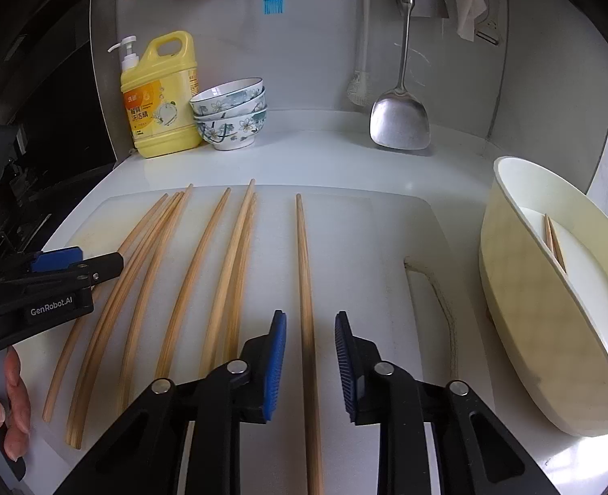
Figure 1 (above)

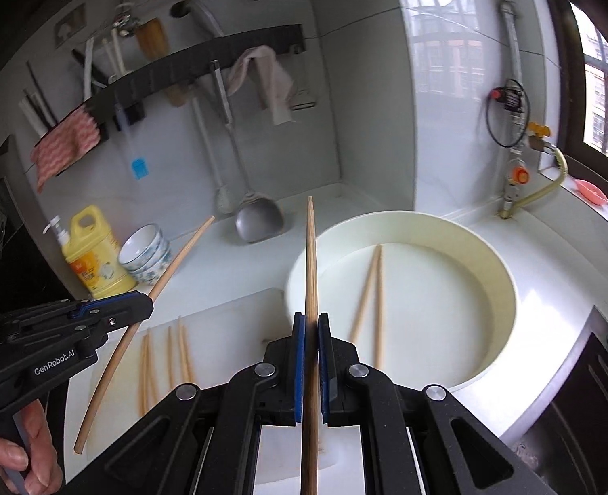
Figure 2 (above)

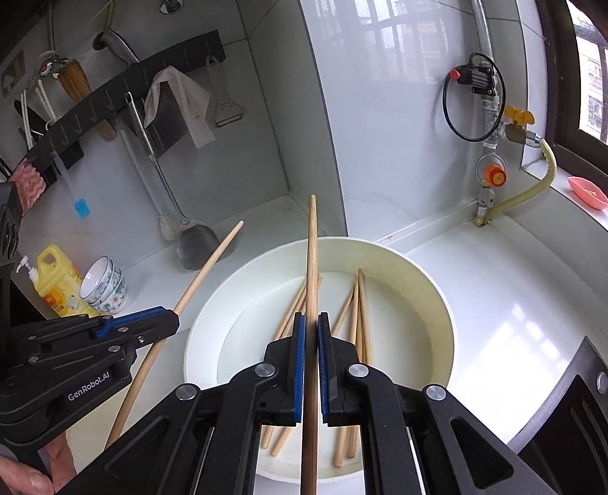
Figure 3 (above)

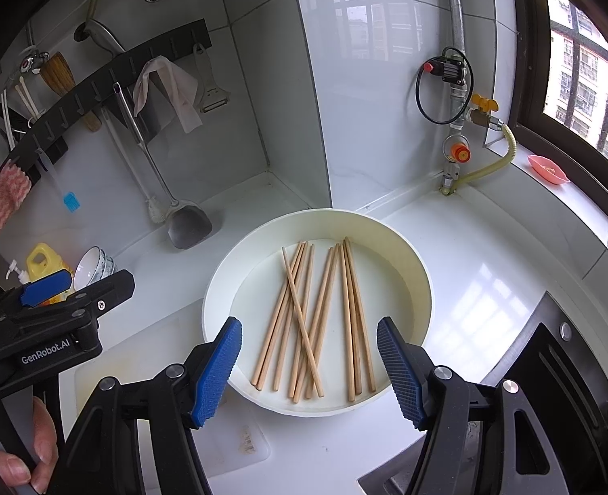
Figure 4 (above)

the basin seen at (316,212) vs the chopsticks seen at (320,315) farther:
the basin
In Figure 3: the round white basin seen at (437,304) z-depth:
23 cm
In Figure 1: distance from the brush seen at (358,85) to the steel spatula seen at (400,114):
10 cm
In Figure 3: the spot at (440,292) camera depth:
22 cm
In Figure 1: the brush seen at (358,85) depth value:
34 cm
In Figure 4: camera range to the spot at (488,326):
28 cm
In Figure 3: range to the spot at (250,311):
34 cm
